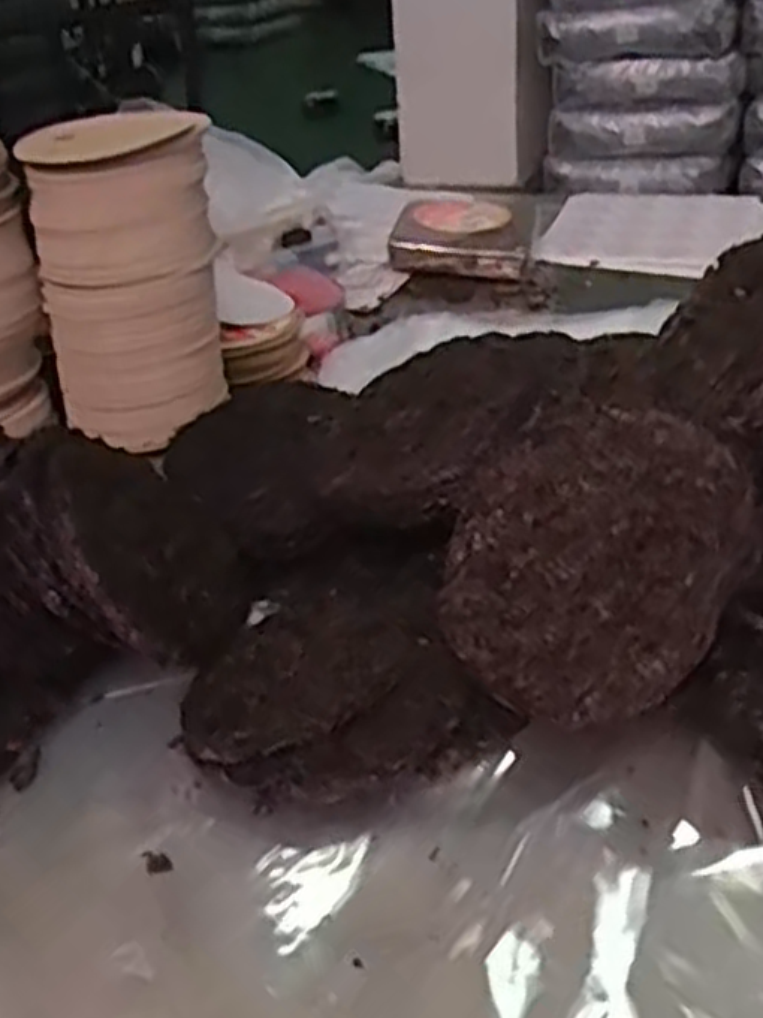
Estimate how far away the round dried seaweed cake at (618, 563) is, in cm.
68.6
